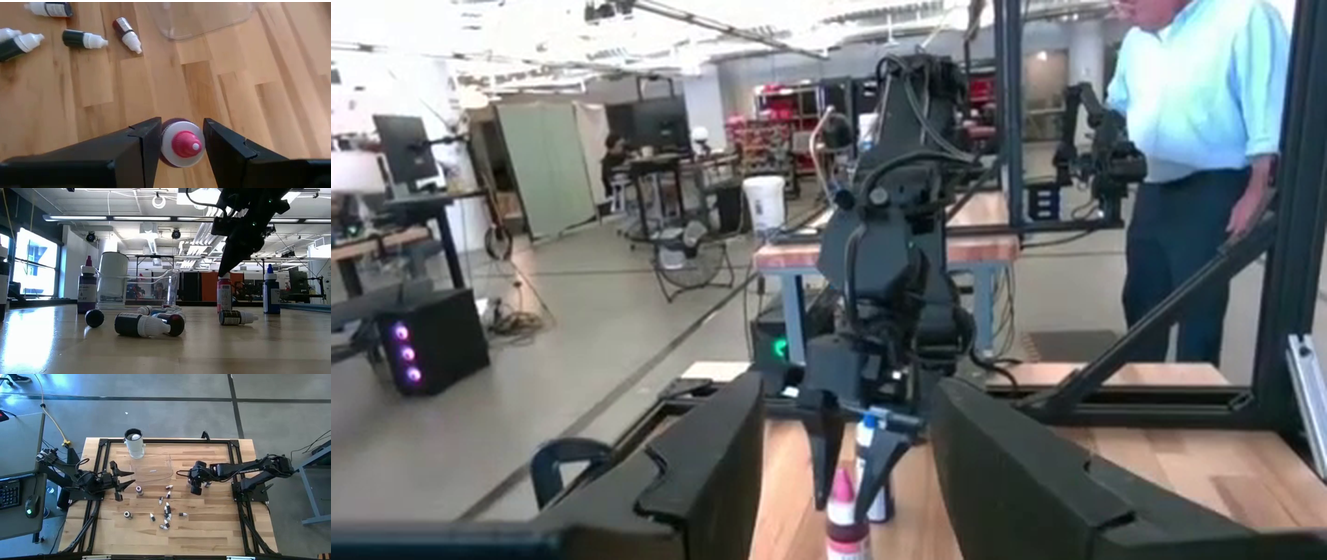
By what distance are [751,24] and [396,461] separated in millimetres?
4047

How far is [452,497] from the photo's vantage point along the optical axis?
225.7cm

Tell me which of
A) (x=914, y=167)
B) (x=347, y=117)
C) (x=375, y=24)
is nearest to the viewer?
(x=914, y=167)

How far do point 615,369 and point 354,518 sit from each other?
1.454 metres

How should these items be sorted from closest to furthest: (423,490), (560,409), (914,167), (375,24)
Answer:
(914,167)
(423,490)
(560,409)
(375,24)

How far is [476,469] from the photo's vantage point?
2452 millimetres

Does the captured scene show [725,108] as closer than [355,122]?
No

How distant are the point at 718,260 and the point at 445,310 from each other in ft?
8.132

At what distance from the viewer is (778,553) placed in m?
0.549

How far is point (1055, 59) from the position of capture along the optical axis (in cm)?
431.7

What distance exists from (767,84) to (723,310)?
2.145 meters

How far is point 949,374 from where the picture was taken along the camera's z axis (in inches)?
29.62

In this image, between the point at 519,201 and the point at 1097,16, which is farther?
the point at 519,201

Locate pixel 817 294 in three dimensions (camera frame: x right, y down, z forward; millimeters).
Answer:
(-47, 56, 2331)

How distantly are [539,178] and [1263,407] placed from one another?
17.463 ft

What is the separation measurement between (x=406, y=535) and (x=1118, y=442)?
76.7 cm

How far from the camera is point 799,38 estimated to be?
16.667ft

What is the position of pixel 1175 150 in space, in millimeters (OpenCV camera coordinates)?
(899, -334, 1602)

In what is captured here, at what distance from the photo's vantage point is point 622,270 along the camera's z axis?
5.503 metres

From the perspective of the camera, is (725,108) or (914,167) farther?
(725,108)

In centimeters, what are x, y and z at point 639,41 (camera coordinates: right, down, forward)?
(-162.2, -203.2, 512.4)

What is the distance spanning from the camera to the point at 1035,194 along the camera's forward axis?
85.57 inches

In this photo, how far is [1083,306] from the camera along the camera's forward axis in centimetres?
348.2
